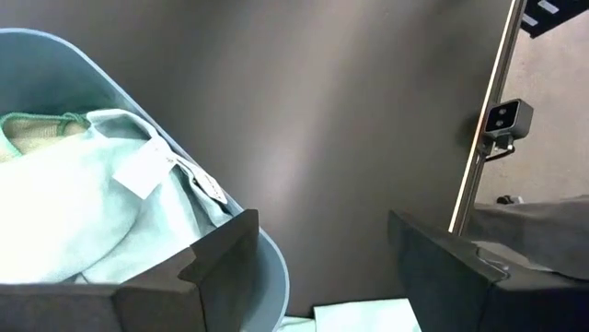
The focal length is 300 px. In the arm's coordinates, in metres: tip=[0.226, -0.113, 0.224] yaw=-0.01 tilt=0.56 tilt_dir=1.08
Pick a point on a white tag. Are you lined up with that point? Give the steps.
White tag: pixel (143, 170)
Spot straight below the gripper: (248, 215)
Error right in the image ~ -0.087 m
Error up in the image ~ 0.032 m
Image right, in the arm's axes = (cos(yaw), sin(yaw)) = (cos(-0.01), sin(-0.01)) = (1.000, -0.010)
Image up, in the arm's axes = (-sin(yaw), cos(yaw)) = (0.010, 1.000)
Move = error right * image right + error up * image up = -0.087 * (1.000, -0.010) + 0.032 * (0.010, 1.000) = (-0.087, 0.033) m
Goal = tip + move = (0.226, -0.113) + (-0.087, 0.033) = (0.139, -0.080) m
Length of the move = sqrt((-0.087)**2 + 0.033**2) = 0.093 m
Lined up (within 0.02 m)? 0.093 >= 0.02, so no
